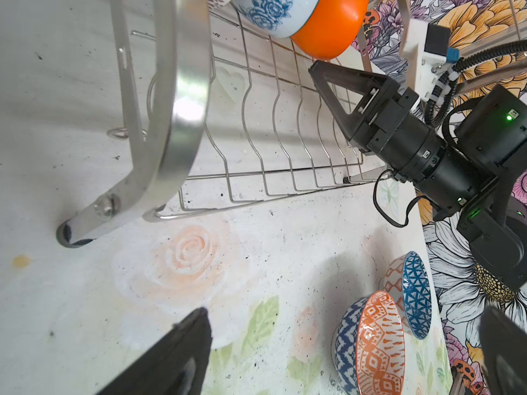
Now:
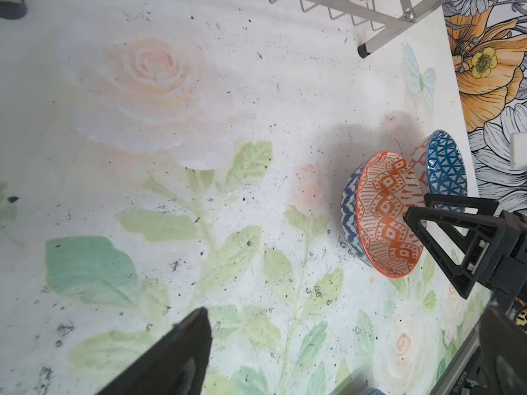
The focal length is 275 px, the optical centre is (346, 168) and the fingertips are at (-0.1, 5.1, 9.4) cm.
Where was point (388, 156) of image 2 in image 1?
[370, 283]
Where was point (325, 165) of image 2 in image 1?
[319, 303]
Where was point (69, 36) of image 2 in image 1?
[126, 247]
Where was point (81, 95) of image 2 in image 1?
[129, 304]
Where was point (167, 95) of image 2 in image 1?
[199, 278]
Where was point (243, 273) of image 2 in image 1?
out of view
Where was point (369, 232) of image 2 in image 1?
[357, 363]
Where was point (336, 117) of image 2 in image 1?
[328, 252]
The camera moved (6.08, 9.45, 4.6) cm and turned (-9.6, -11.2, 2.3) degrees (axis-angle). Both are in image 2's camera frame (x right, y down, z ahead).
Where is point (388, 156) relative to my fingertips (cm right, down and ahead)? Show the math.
Match in image 1: (370, 283)
Lens distortion: small, but non-square pixels can throw off triangulation
Estimated depth ≈ 28.8 cm
Right of the camera = (x - centre x) × depth / focal length = (388 - 346) × 28.8 / 275 = 4.4 cm
Down from the camera = (y - centre y) × depth / focal length = (156 - 168) × 28.8 / 275 = -1.3 cm
Offset = (right, down, depth) - fingertips = (4.4, -1.3, 28.8) - (-0.1, 5.1, 9.4) = (4.5, -6.4, 19.4) cm
Between the fingers? no
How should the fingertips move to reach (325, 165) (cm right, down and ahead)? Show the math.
Match in image 1: (319, 303)
Lens distortion: small, but non-square pixels can throw off triangulation
Estimated depth ≈ 29.3 cm
Right of the camera = (x - centre x) × depth / focal length = (325 - 346) × 29.3 / 275 = -2.2 cm
Down from the camera = (y - centre y) × depth / focal length = (165 - 168) × 29.3 / 275 = -0.3 cm
Offset = (right, down, depth) - fingertips = (-2.2, -0.3, 29.3) - (-0.1, 5.1, 9.4) = (-2.1, -5.4, 19.9) cm
Between the fingers? no
